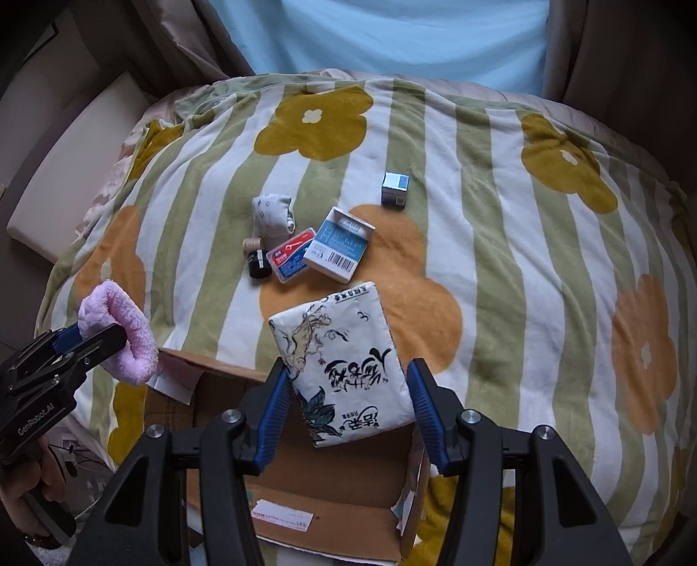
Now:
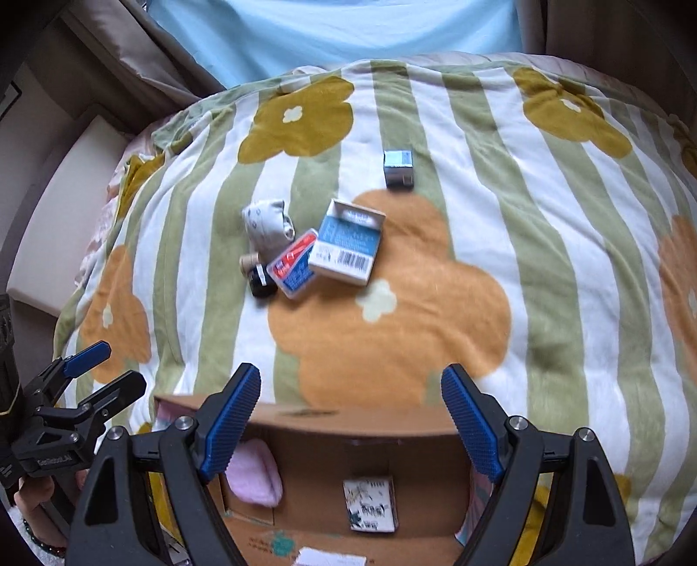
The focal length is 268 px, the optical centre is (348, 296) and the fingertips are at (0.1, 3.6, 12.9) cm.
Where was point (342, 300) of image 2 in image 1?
[325, 292]
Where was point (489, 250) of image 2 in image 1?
[456, 274]
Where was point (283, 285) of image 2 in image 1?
[278, 271]
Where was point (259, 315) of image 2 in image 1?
[252, 292]
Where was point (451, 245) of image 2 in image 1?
[425, 264]
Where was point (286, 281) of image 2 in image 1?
[281, 268]
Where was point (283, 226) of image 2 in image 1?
[287, 220]
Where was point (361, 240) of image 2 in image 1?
[350, 246]
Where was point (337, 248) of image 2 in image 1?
[329, 249]
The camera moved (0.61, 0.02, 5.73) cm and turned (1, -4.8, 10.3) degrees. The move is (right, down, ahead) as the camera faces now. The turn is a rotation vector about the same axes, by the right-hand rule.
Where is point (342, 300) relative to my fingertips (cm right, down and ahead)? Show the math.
In image 1: (325, 292)
Lens distortion: small
Corrected for the turn = (325, 292) rotated by (-1, 4.8, -10.3) degrees = (347, 299)
Disparity in x = 347 − 342 = 5 px, too small to triangulate
Depth by eye ≈ 29.8 cm
Right of the camera = (x − centre x) × depth / focal length = (342 − 348) × 29.8 / 268 = -0.7 cm
Down from the camera = (y − centre y) × depth / focal length = (300 − 296) × 29.8 / 268 = 0.4 cm
From the fingertips = (right, down, depth) − fingertips = (-0.7, 0.4, 29.8) − (0.1, 3.6, 12.9) = (-0.8, -3.2, 16.9) cm
If I closed now, would that point be between the fingertips? no
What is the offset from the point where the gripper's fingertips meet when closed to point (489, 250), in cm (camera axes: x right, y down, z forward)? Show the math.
In image 1: (456, 274)
Lens distortion: too large to triangulate
Depth by eye ≈ 26.0 cm
Right of the camera ≈ 15.3 cm
Down from the camera ≈ -5.1 cm
From the fingertips = (right, down, depth) − fingertips = (15.3, -5.1, 26.0) − (0.1, 3.6, 12.9) = (15.2, -8.7, 13.1) cm
If I closed now, would that point be between the fingertips? no
